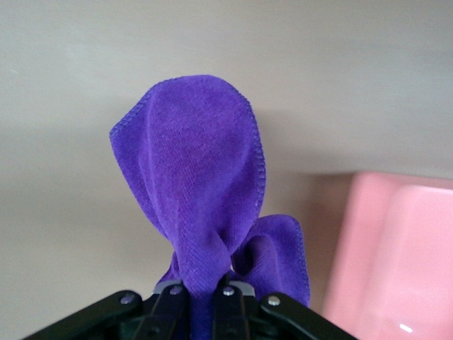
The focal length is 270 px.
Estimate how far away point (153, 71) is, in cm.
30.5
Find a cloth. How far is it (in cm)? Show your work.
Position in the image: (187, 150)
Endpoints: (152, 224), (265, 181)
Span in pixels = √((265 − 152)² + (224 − 181)²) = 121 px
True span ≈ 7.0 cm
Distance = focal length × true span ÷ span in pixels = 270 × 7.0 ÷ 121 = 15.6 cm
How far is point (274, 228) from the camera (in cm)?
17.9
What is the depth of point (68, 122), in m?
0.32
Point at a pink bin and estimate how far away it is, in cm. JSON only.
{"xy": [391, 290], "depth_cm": 36.3}
